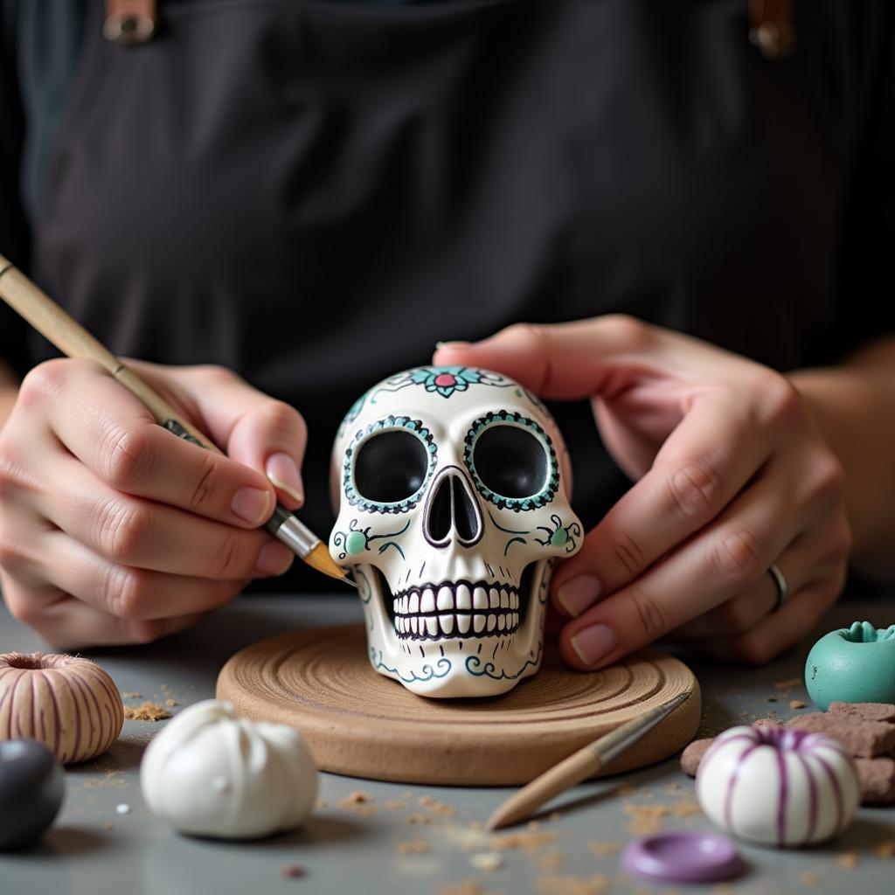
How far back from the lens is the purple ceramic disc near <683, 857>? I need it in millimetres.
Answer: 471 mm
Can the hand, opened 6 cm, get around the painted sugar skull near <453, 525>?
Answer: no
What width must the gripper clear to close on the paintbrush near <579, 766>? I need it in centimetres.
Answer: 0.8 cm
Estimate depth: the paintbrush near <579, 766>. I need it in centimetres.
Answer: 51.4 cm
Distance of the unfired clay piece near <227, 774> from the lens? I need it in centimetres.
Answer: 48.3 cm
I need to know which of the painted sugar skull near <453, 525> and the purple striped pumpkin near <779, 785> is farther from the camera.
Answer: the painted sugar skull
